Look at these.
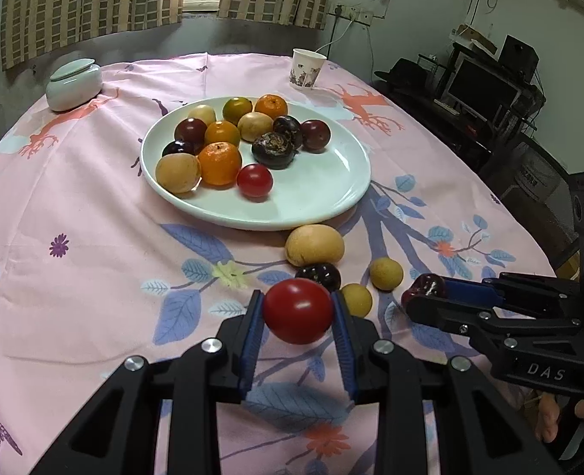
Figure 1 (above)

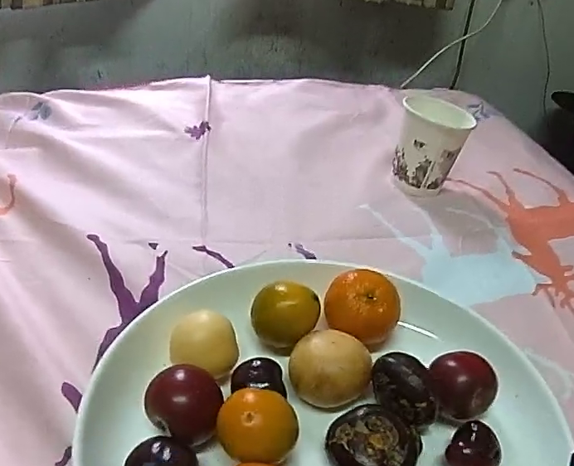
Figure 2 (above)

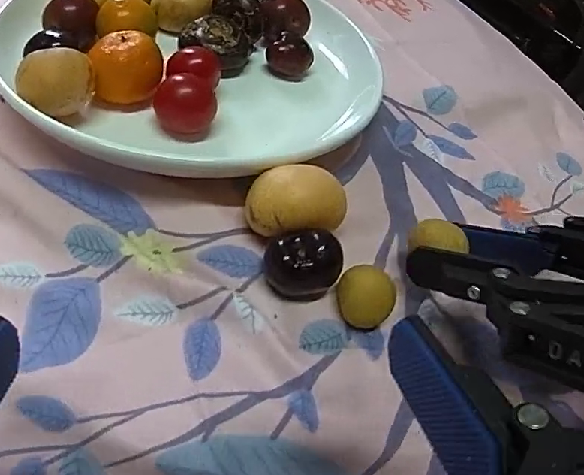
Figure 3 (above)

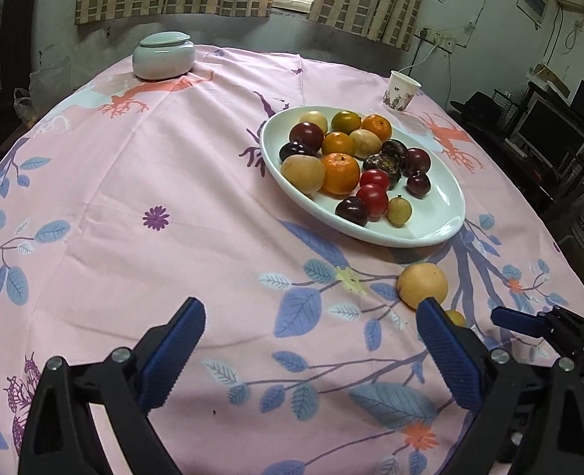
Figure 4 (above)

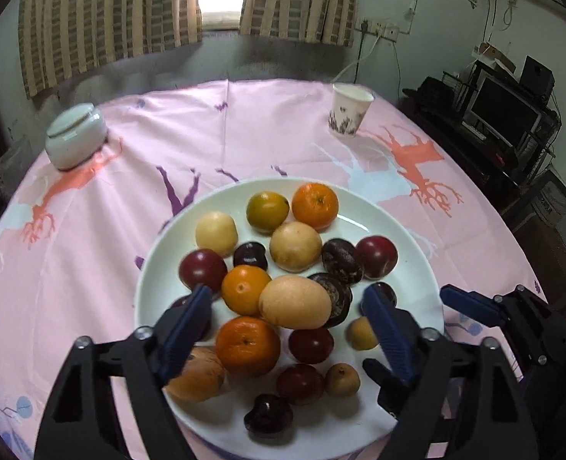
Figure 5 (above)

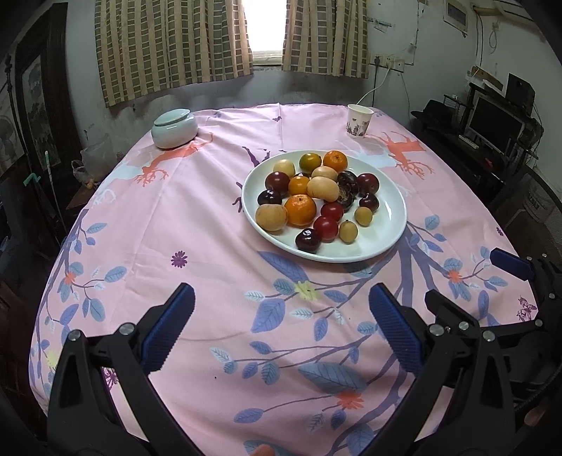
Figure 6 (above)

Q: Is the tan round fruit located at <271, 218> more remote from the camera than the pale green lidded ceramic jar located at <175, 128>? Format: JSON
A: {"estimate": false}
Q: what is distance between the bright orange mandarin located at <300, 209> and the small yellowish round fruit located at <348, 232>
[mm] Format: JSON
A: {"estimate_mm": 69}
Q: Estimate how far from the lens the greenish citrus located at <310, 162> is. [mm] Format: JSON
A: {"estimate_mm": 370}
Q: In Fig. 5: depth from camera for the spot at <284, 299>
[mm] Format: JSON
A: {"estimate_mm": 131}
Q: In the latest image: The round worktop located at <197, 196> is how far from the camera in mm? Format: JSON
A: {"estimate_mm": 361}
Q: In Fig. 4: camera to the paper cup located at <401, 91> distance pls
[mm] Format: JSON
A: {"estimate_mm": 471}
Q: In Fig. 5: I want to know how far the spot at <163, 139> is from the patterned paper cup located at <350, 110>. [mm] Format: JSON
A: {"estimate_mm": 313}
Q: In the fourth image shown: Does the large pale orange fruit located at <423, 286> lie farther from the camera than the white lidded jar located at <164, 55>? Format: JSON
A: {"estimate": false}
